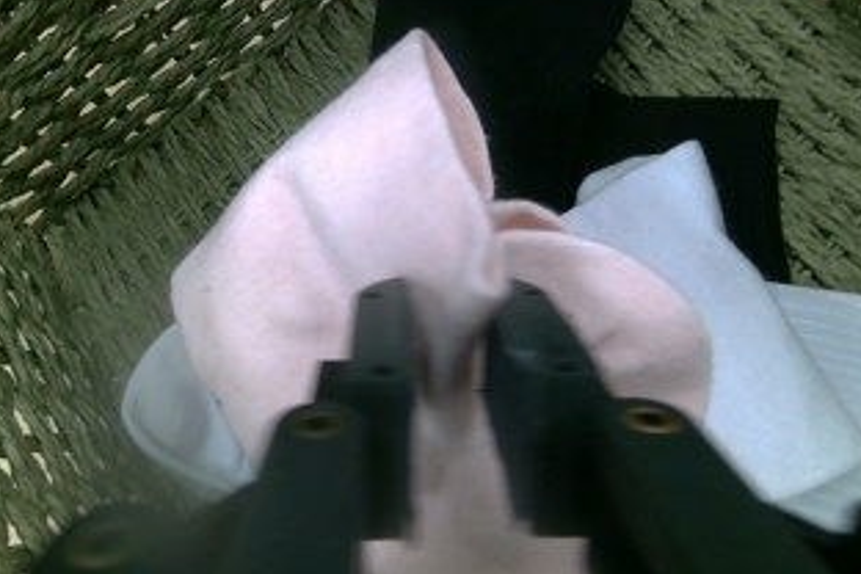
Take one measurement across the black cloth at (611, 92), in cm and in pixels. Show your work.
Actual size ≈ 12.4 cm
Opposite edges: (376, 20), (774, 143)
Apparent size = √((774 − 376)² + (143 − 20)²) = 417 px
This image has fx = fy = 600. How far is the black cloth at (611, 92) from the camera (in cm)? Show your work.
Distance = focal length × actual size / apparent size = 600 × 12.4 / 417 = 17.8 cm
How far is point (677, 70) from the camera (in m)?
0.18
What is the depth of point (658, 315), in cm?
9.7
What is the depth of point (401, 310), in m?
0.09
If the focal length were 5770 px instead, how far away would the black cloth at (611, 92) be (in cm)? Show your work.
Distance = focal length × actual size / apparent size = 5770 × 12.4 / 417 = 171.6 cm
